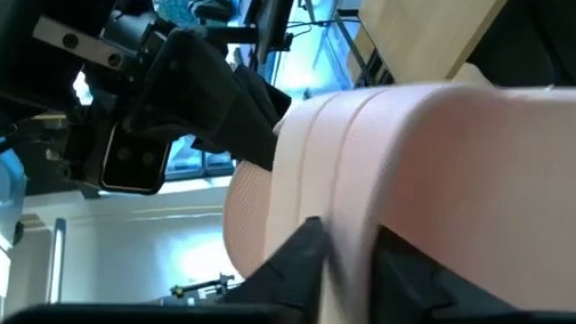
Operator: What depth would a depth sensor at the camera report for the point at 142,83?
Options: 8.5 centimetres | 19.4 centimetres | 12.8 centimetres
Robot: 19.4 centimetres
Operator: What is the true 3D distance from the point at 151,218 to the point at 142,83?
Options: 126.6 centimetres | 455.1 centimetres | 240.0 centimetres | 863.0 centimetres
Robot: 455.1 centimetres
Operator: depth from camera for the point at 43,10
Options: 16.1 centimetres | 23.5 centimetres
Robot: 16.1 centimetres
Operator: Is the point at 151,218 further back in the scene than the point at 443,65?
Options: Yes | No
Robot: Yes
